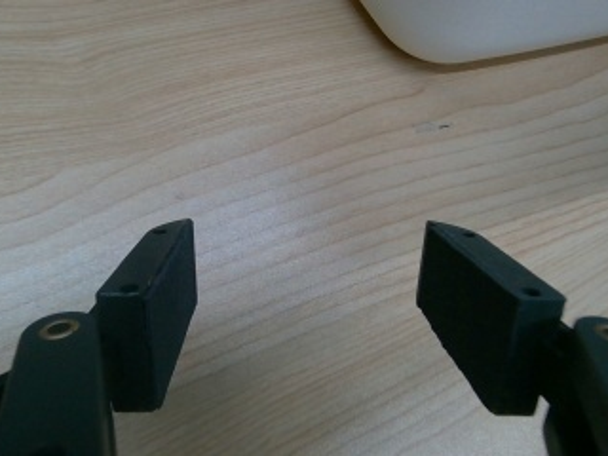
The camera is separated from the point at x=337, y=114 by 7 in.
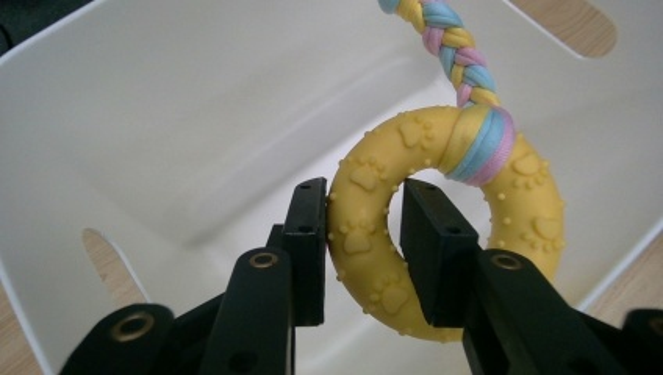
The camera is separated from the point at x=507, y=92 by 9 in.
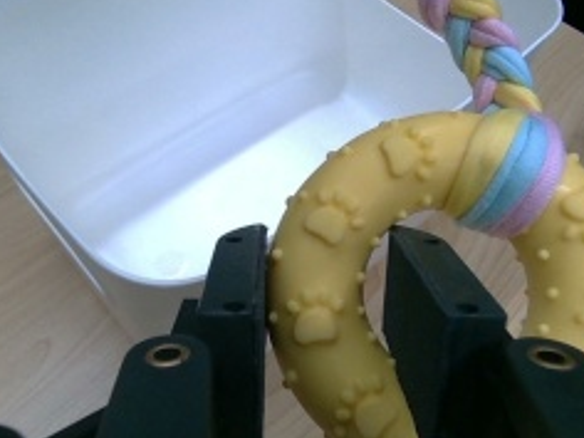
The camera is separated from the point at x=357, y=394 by 3 in.
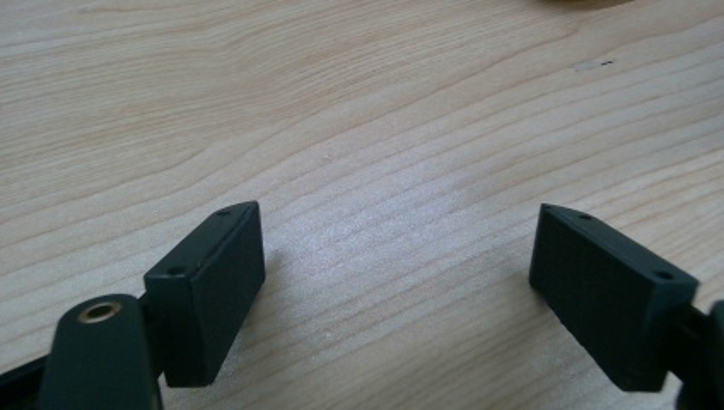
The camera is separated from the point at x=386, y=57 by 6 in.
